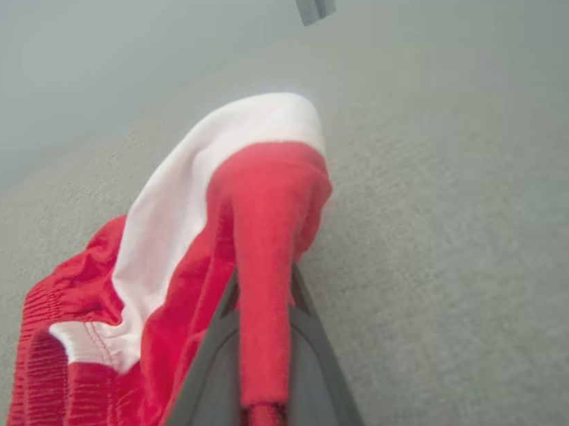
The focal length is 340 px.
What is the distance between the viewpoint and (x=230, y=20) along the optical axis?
57.6 centimetres

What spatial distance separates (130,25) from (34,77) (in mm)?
195

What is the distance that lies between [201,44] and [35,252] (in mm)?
486

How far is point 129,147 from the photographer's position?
298mm

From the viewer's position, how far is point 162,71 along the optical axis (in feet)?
1.974

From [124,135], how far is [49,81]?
37.7cm

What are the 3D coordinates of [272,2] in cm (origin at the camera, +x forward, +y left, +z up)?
(57.6, 2.1, 36.8)

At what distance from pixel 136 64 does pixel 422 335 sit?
63.5 centimetres

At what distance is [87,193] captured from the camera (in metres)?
0.269

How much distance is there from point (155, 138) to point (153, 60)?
0.380m

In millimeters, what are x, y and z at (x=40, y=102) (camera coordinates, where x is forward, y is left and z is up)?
(573, 446, 203)

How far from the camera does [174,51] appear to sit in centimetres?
58.2

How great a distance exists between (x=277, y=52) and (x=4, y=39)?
49.5 cm

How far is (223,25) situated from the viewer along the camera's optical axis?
1.894 ft

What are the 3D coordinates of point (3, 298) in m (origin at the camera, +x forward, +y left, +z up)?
(0.217, 0.195, -0.060)

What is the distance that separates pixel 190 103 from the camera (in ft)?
1.006

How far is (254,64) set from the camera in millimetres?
309

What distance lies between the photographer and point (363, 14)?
0.913ft
